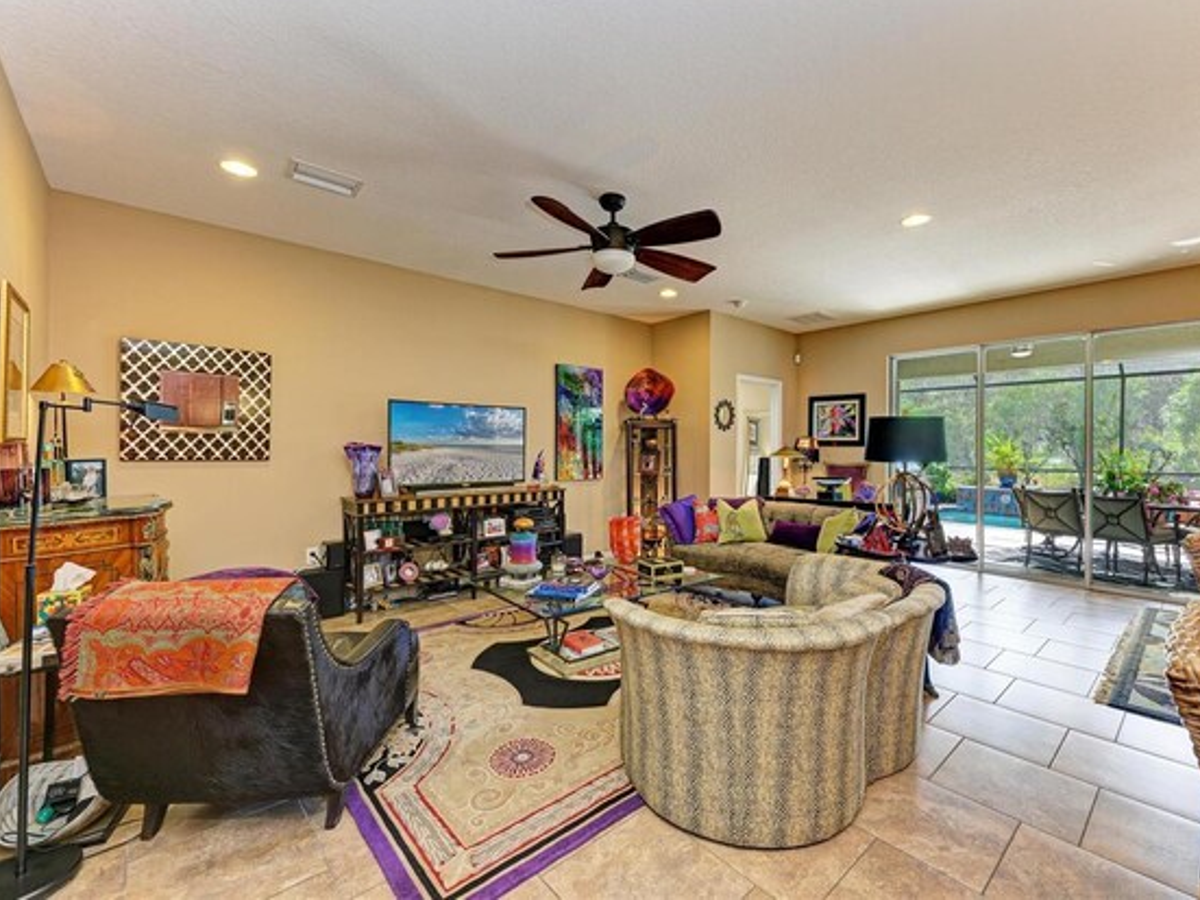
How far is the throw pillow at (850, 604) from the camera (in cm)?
206.5
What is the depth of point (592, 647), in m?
3.557
